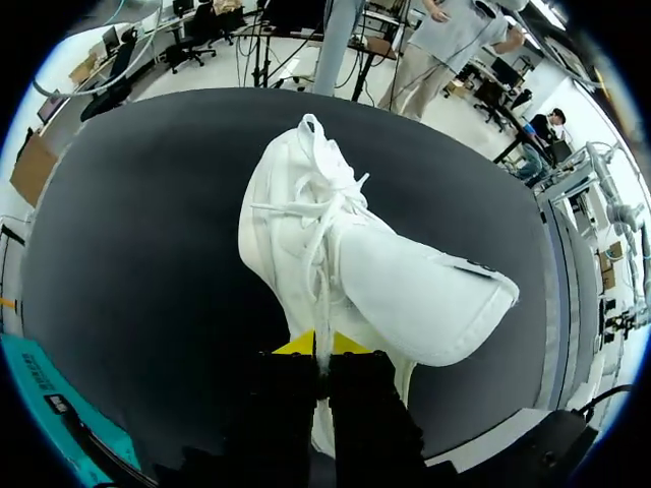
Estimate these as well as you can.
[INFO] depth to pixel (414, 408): 212 millimeters
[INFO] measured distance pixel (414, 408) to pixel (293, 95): 588 millimeters
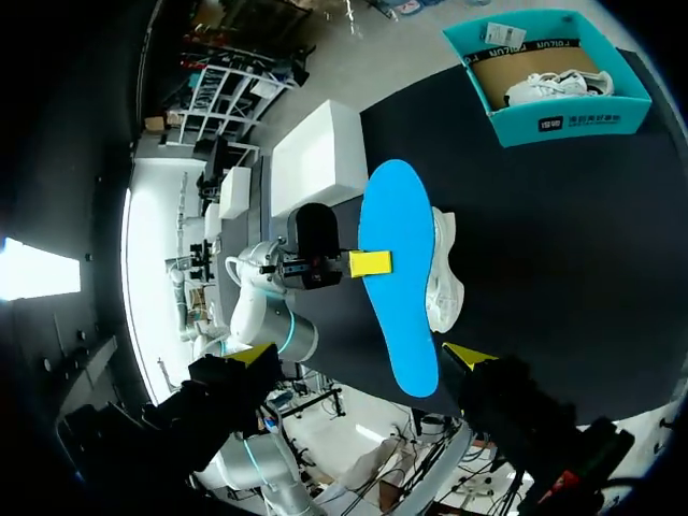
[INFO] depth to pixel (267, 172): 1267 millimeters
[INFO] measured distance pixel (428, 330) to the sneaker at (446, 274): 268 millimeters
